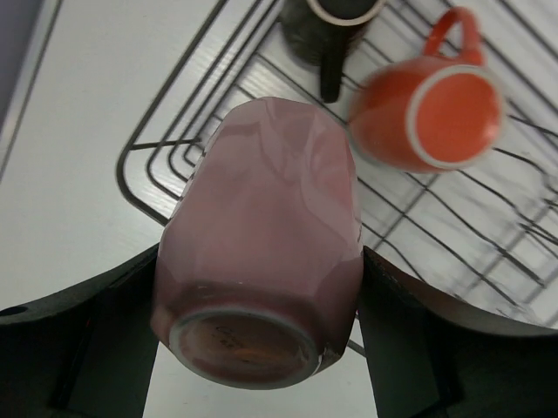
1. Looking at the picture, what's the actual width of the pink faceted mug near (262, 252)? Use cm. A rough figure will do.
7 centimetres.
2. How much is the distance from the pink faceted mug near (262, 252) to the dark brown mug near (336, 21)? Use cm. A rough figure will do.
16 centimetres.
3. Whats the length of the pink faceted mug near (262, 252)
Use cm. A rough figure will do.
12 centimetres.
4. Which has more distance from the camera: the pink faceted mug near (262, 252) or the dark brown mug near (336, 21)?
The dark brown mug.
